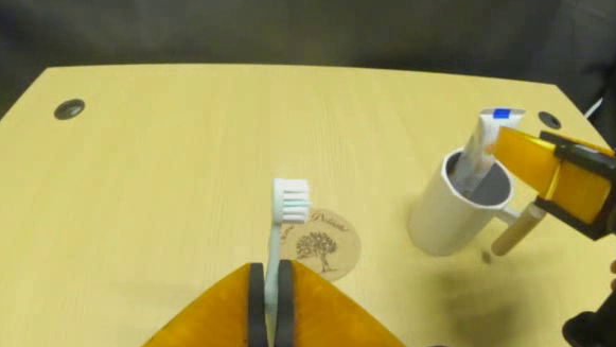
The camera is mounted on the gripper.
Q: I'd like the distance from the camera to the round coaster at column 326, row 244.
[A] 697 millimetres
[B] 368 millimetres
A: B
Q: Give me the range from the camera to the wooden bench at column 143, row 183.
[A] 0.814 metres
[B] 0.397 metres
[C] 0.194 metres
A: B
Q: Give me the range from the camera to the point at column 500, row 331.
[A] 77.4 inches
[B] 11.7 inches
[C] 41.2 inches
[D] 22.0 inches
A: B
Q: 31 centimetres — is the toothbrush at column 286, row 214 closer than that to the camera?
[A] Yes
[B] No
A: A
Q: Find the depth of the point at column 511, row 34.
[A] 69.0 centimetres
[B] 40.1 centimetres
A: A
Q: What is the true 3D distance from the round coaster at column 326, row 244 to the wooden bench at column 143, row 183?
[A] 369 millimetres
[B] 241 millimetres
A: B
